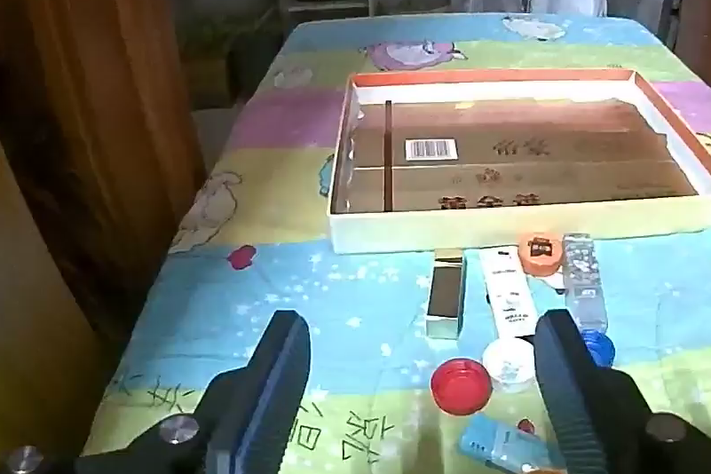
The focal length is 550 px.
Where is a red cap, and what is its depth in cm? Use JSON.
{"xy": [457, 383], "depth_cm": 26.4}
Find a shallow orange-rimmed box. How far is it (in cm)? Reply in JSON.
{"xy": [442, 155], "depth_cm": 44.7}
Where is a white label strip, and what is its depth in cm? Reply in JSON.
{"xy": [507, 288], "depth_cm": 32.3}
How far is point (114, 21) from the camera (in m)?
0.308
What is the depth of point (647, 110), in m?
0.510
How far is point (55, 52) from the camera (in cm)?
26.2
